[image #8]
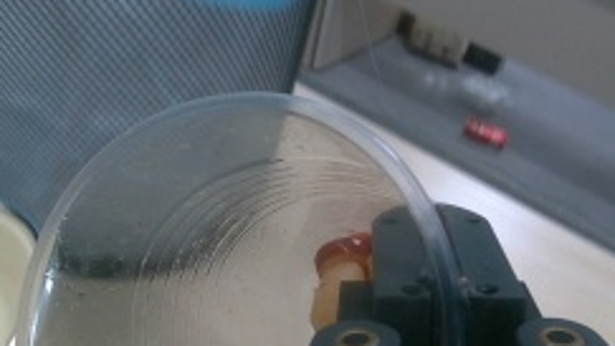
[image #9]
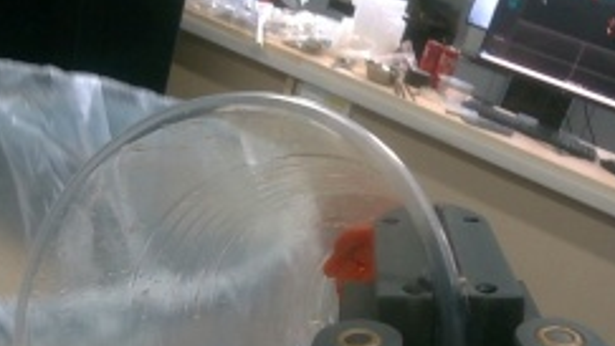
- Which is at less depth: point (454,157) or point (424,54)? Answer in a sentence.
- Comparing point (454,157) and point (424,54), the smaller distance from the camera belongs to point (454,157).
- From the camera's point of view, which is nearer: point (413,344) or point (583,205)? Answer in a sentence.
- Of point (583,205) and point (413,344), the one nearer the lens is point (413,344).
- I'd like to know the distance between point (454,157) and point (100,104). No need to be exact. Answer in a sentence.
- Between point (454,157) and point (100,104), the distance is 1.2 m.
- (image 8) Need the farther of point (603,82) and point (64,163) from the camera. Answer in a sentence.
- As for point (603,82) and point (64,163), the farther away is point (603,82).
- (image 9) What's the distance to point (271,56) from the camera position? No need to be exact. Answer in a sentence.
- The camera sees point (271,56) at a depth of 1.6 m.
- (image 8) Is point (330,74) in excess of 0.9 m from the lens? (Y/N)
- Y.
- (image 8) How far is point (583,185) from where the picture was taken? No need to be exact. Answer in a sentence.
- From where the picture was taken, point (583,185) is about 1.7 m away.
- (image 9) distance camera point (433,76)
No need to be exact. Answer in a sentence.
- In camera coordinates, point (433,76) has a depth of 1.7 m.
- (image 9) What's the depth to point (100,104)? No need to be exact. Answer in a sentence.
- Seen from the camera, point (100,104) lies at a depth of 0.3 m.
